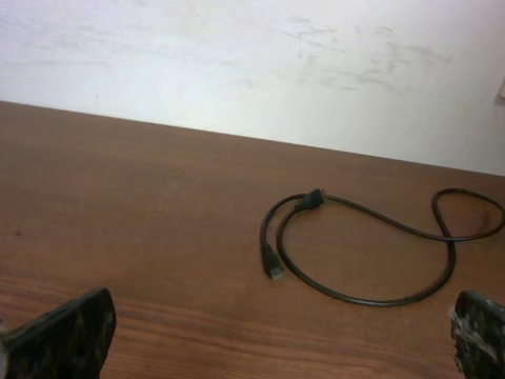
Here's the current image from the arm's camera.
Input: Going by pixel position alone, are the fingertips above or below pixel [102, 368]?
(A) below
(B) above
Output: B
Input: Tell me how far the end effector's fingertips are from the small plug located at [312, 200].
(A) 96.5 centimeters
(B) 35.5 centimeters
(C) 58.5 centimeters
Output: B
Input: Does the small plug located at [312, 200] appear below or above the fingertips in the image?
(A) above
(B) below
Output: A
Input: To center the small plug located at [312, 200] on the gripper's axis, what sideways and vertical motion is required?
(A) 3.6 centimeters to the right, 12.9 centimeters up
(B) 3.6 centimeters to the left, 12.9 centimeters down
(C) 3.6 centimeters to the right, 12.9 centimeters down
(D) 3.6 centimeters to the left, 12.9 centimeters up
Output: C
